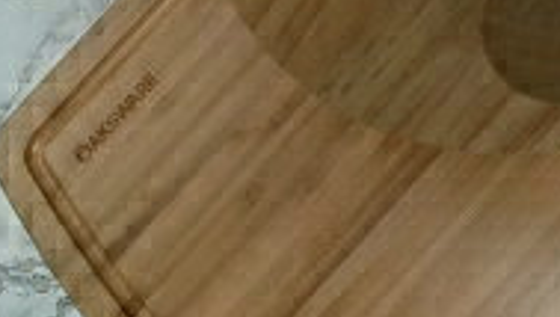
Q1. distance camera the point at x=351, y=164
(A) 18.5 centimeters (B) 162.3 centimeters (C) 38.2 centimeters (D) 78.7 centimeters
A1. C

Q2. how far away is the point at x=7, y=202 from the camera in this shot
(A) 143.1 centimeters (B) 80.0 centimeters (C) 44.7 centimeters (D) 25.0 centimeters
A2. C

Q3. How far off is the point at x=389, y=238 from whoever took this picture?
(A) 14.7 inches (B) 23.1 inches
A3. A

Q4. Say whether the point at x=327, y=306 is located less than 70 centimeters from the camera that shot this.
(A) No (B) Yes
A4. B

